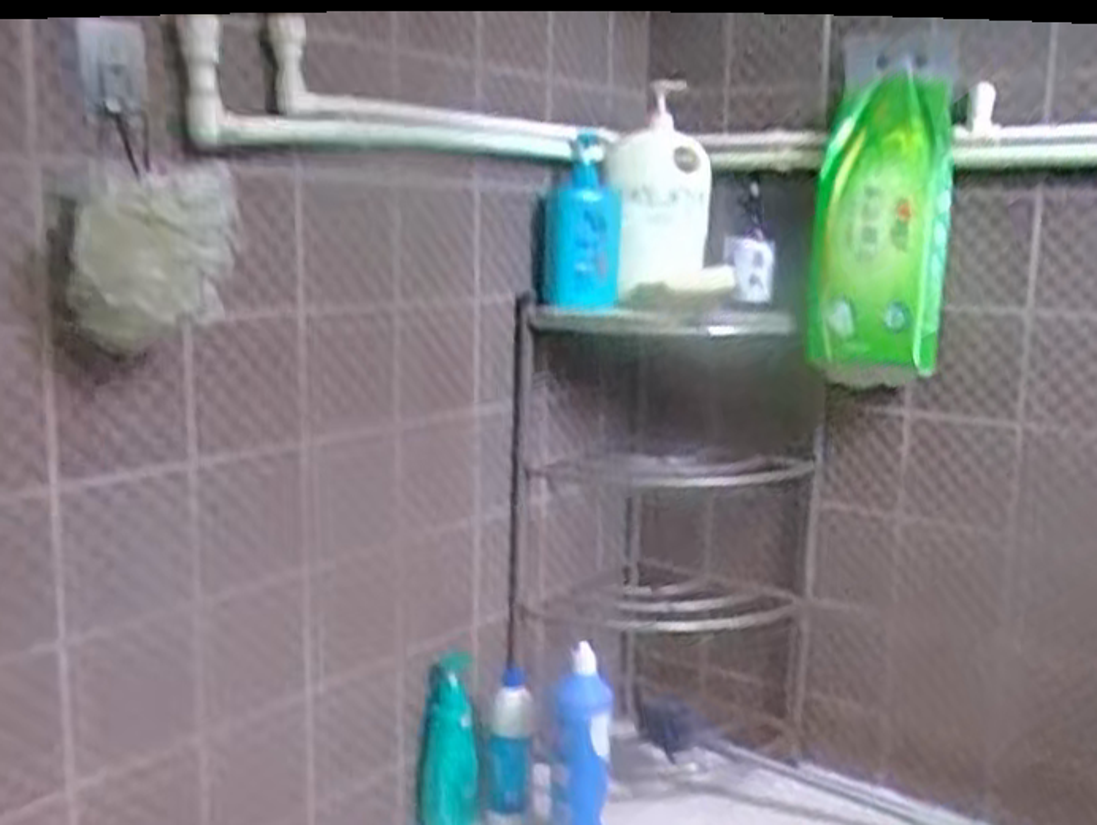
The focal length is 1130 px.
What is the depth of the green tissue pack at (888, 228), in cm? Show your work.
Edge pixels: (898, 69), (867, 387)
Actual span: about 39.2 cm
Apparent span = sqrt((898 - 867)^2 + (387 - 69)^2) = 320 px
Depth = focal length * actual span / apparent span = 1130 * 39.2 / 320 = 138.4 cm
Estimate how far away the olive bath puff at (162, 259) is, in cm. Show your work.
Edge pixels: (123, 172), (123, 355)
Actual span: about 16.5 cm
Apparent span = 355 - 172 = 183 px
Depth = focal length * actual span / apparent span = 1130 * 16.5 / 183 = 101.9 cm
